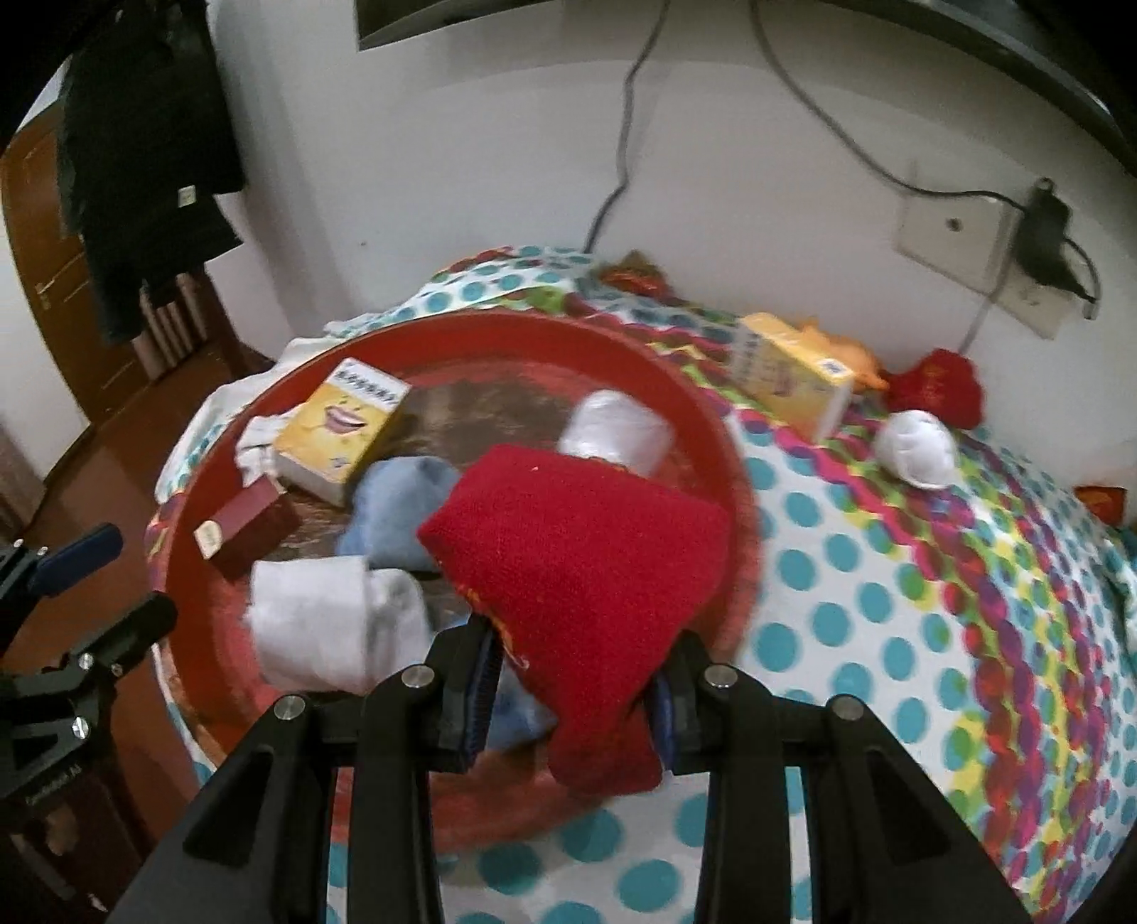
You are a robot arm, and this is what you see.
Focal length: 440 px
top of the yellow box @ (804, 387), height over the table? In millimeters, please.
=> 49 mm
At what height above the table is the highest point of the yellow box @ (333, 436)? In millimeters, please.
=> 43 mm
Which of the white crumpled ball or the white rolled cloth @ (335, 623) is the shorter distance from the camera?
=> the white rolled cloth
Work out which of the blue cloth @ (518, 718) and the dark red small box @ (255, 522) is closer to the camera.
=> the blue cloth
